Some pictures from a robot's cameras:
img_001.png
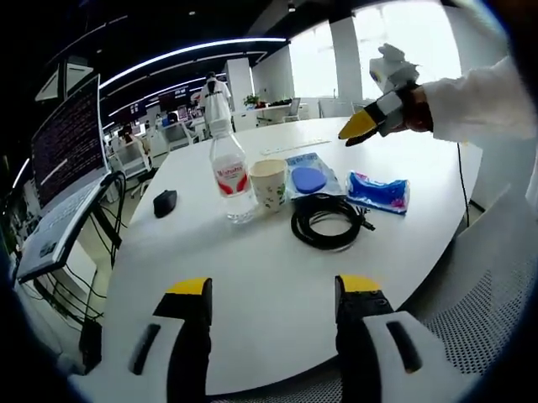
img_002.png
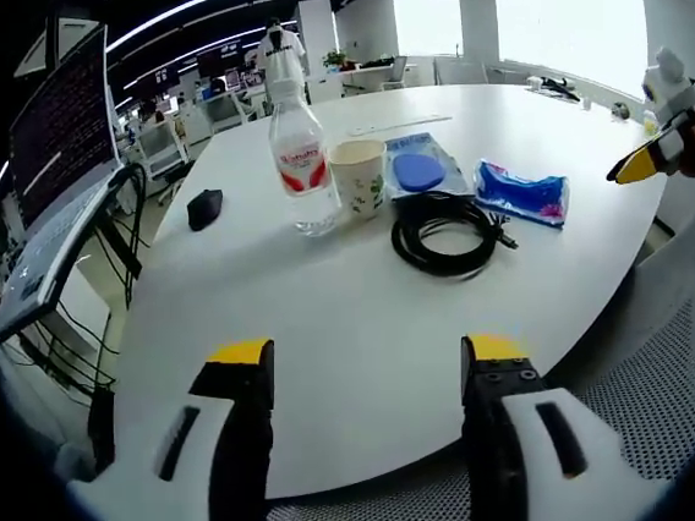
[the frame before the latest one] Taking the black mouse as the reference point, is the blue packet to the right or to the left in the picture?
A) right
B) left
A)
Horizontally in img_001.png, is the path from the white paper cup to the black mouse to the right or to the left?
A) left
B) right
A)
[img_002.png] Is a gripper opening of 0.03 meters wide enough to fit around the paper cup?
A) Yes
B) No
B)
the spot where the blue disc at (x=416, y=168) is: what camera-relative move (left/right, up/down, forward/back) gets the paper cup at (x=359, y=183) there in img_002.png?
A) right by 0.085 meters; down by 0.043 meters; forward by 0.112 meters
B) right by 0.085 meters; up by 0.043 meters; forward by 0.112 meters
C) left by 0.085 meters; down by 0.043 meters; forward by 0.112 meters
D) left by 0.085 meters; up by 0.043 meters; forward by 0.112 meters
B)
